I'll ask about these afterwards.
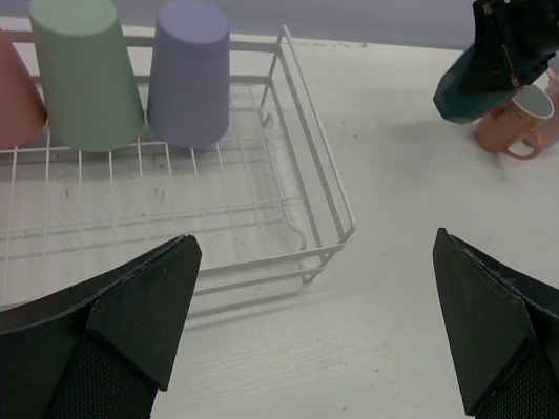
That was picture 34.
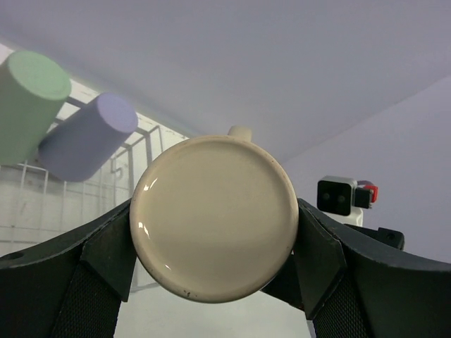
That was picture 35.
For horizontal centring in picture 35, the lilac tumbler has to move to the right.
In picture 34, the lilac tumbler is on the left.
